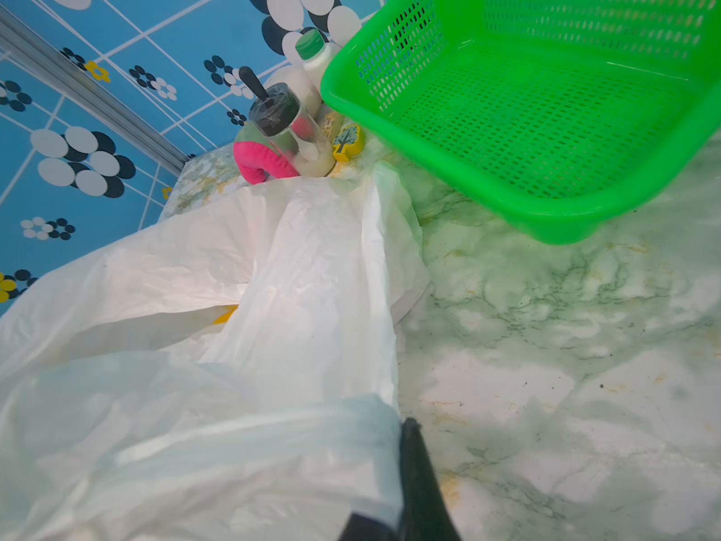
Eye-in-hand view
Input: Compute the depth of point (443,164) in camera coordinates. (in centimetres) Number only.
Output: 22.5
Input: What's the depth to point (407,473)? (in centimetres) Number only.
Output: 7.1
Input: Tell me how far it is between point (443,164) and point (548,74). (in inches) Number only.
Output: 9.7
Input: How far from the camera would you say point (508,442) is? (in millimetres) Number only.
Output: 211
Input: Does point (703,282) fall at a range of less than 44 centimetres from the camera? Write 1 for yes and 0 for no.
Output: 1
